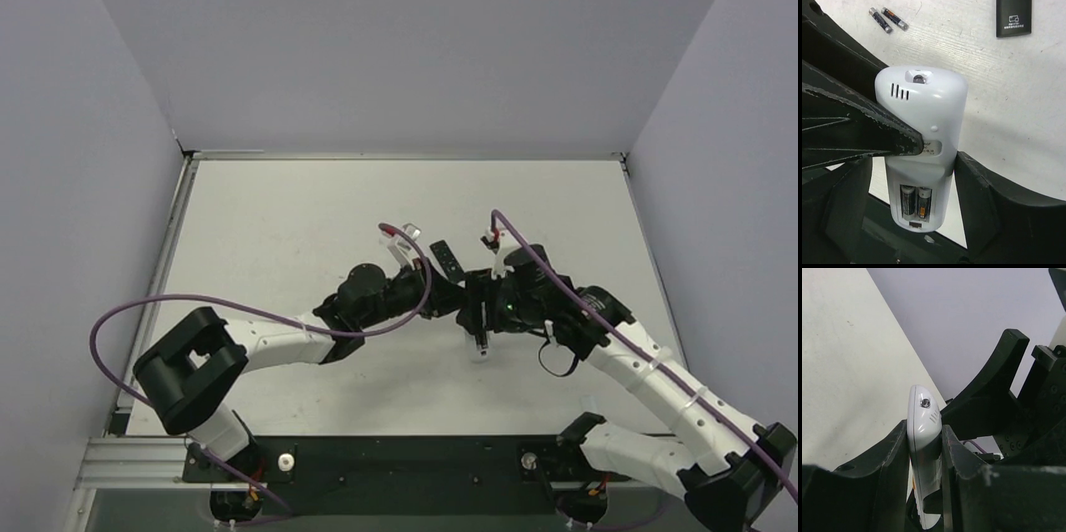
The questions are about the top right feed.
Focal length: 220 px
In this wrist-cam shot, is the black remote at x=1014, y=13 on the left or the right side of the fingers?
Right
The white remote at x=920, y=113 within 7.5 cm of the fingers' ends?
Yep
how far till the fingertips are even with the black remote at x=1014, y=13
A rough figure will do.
Approx. 7 in
